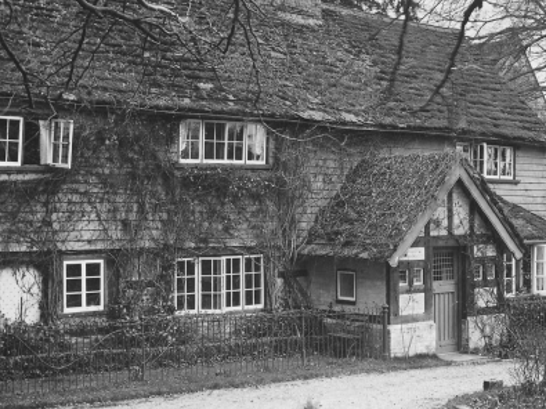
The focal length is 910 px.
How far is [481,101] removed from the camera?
77.2 ft

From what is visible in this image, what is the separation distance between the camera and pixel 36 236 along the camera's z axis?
16125 mm

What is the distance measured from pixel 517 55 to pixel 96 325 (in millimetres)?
9608

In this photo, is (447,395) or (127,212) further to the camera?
(127,212)

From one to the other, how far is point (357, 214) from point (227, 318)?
3.97 meters

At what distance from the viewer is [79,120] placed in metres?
16.6

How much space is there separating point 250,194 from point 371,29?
743 cm

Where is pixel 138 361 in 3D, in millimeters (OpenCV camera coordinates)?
(-2314, 2710, 15717)

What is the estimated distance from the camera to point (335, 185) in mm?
20083

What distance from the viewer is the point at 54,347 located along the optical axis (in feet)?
50.9

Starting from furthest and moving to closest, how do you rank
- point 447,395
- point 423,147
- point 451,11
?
point 423,147 → point 447,395 → point 451,11

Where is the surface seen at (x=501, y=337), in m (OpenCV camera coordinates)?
(4.88, 2.86, 19.31)

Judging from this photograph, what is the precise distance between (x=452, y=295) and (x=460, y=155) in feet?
9.86

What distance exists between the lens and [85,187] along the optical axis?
1673cm

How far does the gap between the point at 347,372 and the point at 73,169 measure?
20.2ft

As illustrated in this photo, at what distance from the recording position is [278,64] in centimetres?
1998

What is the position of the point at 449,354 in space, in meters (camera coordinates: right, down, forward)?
(3.68, 3.11, 18.76)

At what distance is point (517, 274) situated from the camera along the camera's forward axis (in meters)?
22.3

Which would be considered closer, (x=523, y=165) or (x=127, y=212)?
(x=127, y=212)

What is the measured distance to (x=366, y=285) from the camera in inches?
722

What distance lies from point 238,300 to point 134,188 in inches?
131

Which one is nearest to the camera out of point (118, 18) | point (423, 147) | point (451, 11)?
point (118, 18)

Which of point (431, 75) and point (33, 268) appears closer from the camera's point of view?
point (33, 268)
